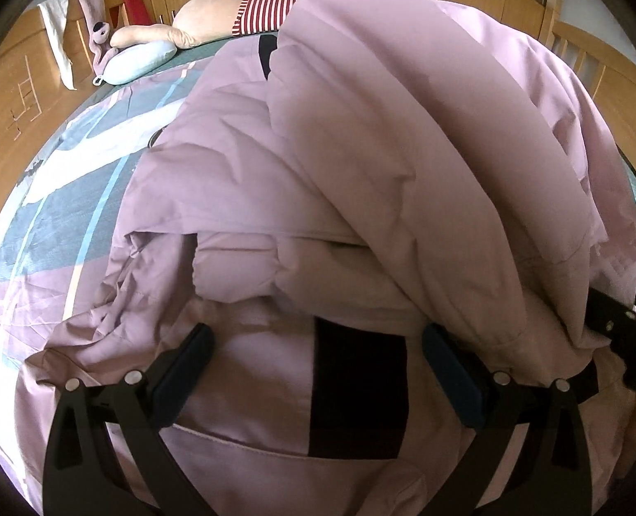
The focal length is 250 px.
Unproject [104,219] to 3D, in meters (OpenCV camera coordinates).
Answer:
(-0.201, -0.035, 0.172)

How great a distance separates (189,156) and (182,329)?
0.079 metres

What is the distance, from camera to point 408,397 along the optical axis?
0.088 meters

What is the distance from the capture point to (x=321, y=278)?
95 millimetres

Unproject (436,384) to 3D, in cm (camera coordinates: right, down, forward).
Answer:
(5.1, 5.5, 9.1)

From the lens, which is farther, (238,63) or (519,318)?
(238,63)

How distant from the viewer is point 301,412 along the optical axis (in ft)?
0.270

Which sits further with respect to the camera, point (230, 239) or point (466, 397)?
point (230, 239)

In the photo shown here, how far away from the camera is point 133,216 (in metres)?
0.100

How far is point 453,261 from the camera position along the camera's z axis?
83mm

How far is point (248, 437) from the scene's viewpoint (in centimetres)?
7.3

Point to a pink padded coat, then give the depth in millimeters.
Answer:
[358, 164], 90 millimeters

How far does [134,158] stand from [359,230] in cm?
27.5

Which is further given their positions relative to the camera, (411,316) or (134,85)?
(134,85)

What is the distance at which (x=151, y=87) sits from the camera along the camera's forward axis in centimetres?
34.8

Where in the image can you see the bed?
(61, 205)

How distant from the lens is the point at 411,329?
0.102m

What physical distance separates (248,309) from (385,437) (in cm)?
7.9

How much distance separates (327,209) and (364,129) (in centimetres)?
3.5
